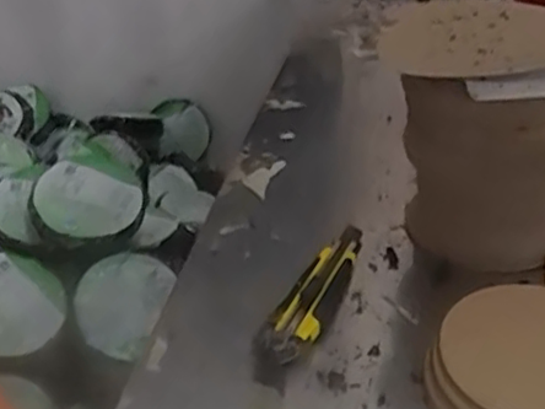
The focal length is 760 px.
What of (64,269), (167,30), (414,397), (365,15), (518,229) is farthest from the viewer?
(167,30)

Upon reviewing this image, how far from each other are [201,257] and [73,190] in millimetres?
459

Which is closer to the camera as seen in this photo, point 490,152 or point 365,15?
point 490,152

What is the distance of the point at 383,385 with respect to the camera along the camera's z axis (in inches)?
20.87

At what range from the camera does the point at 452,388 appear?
0.511m

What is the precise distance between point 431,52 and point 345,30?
2.059 ft

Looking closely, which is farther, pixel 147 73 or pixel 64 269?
pixel 147 73

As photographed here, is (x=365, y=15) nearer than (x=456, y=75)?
No

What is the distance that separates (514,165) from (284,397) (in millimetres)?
237

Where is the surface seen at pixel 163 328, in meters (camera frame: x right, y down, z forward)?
(-0.085, 0.097, 0.597)

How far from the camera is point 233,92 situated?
162.3 centimetres

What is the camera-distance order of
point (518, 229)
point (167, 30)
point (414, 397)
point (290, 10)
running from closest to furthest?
point (414, 397) < point (518, 229) < point (290, 10) < point (167, 30)

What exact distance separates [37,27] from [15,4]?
0.066 meters

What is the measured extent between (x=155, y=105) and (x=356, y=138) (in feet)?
2.911

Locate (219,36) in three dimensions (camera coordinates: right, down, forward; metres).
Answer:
(-0.111, -0.350, 1.587)

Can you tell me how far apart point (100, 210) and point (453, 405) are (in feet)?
2.274

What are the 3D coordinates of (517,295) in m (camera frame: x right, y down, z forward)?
(0.190, 0.070, 0.584)

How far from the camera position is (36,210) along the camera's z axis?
3.456 ft

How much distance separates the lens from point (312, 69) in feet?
3.362

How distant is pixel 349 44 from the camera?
1.112 metres

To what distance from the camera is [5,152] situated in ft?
4.061

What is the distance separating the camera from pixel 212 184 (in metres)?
1.531

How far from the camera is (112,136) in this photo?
1.388 metres
